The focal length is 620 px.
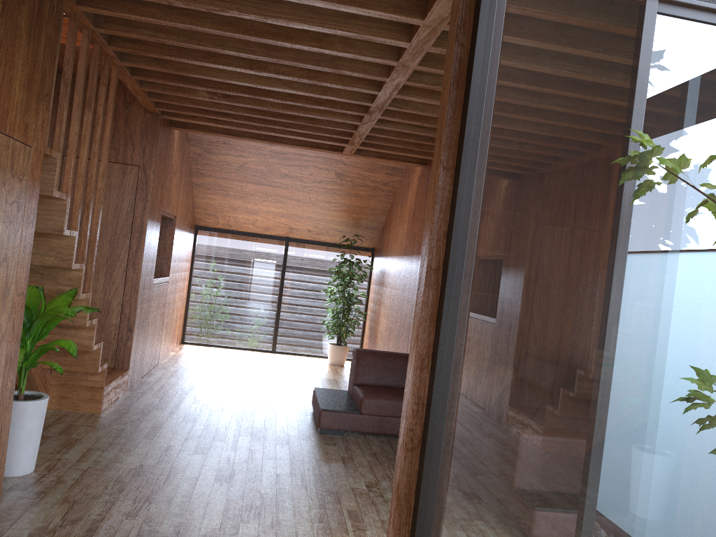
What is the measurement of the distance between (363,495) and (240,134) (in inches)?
139

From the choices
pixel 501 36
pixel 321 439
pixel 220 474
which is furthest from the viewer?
pixel 321 439

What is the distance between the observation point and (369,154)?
5.83 meters

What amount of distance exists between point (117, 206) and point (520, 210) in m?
4.31

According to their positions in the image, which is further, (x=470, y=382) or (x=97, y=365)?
(x=97, y=365)

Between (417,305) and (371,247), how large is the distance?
631 cm

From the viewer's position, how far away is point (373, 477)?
370 centimetres

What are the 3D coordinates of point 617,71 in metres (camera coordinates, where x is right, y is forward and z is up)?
(0.46, 1.15, 0.37)

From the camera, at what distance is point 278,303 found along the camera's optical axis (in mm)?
8240

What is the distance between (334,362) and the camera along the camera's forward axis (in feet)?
25.7

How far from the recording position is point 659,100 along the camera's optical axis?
1.00m

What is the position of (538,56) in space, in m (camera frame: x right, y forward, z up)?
(0.42, 1.54, 0.54)

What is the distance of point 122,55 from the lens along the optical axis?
377 cm

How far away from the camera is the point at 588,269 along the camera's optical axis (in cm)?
116

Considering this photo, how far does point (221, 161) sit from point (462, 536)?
5.99m

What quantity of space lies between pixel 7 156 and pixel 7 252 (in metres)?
0.39

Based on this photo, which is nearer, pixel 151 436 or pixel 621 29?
pixel 621 29

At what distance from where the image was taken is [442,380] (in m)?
2.00

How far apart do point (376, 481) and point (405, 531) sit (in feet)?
5.32

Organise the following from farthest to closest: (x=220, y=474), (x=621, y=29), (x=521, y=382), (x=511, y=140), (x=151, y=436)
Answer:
1. (x=151, y=436)
2. (x=220, y=474)
3. (x=511, y=140)
4. (x=521, y=382)
5. (x=621, y=29)

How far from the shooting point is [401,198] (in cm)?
697

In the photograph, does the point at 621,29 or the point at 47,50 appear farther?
the point at 47,50

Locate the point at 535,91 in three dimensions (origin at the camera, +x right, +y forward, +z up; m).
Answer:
(0.41, 1.52, 0.44)
